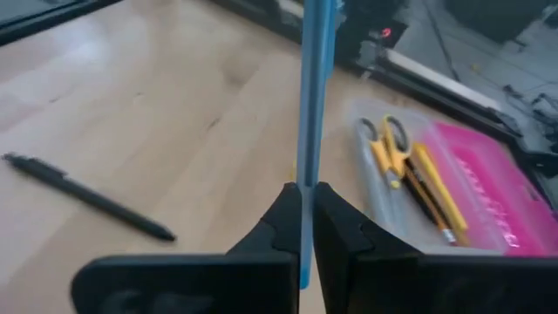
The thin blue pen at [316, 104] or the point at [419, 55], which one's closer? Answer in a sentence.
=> Comparing the point at [419, 55] and the thin blue pen at [316, 104], the smaller distance from the camera belongs to the thin blue pen at [316, 104].
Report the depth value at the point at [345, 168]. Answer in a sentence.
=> In this image, the depth of the point at [345, 168] is roughly 34.2 cm.
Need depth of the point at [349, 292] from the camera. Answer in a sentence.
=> The point at [349, 292] lies at roughly 6.2 cm from the camera.
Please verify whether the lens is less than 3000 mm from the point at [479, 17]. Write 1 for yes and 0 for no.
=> 0
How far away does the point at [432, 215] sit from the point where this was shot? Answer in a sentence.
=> The point at [432, 215] lies at roughly 32.7 cm from the camera.
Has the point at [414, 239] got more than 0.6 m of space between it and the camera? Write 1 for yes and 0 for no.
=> 0
